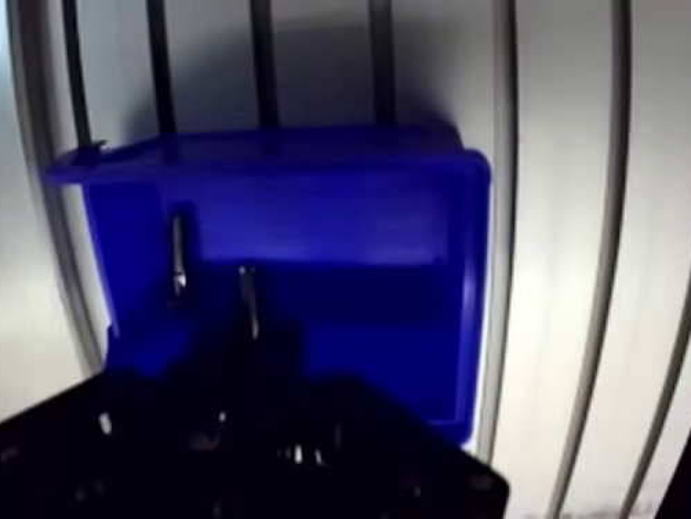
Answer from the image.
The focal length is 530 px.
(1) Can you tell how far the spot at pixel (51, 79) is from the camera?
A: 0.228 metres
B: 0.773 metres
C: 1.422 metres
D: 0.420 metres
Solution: A
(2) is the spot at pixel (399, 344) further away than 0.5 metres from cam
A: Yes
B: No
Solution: B
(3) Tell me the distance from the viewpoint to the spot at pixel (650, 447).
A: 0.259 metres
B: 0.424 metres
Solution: A
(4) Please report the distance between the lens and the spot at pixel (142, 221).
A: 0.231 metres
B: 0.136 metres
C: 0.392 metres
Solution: A
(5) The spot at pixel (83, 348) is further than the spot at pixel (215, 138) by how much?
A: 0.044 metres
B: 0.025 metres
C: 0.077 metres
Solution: C
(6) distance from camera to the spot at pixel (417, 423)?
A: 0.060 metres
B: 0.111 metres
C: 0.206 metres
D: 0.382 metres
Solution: B
